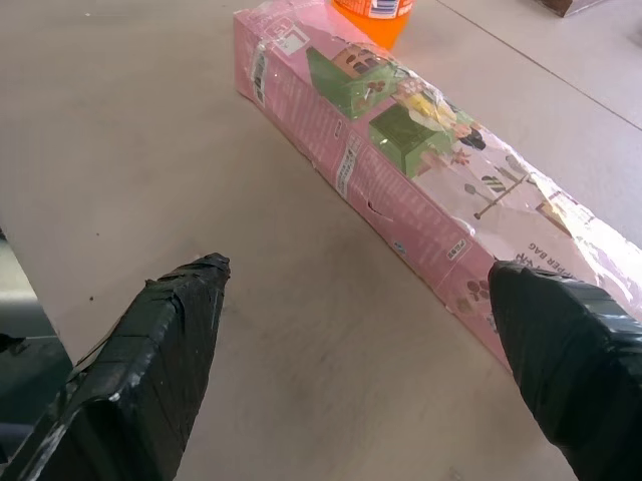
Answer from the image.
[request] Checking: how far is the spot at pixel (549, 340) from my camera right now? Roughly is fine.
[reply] 8 cm.
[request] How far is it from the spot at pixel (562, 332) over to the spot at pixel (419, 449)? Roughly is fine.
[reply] My estimate is 12 cm.
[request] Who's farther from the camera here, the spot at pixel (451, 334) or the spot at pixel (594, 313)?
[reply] The spot at pixel (451, 334), by depth.
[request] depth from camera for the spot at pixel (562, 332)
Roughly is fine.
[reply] I'd estimate 7 cm.
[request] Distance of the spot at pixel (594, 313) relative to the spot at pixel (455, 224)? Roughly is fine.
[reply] ~10 cm
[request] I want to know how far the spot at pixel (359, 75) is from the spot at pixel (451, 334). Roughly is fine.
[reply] Looks like 14 cm.
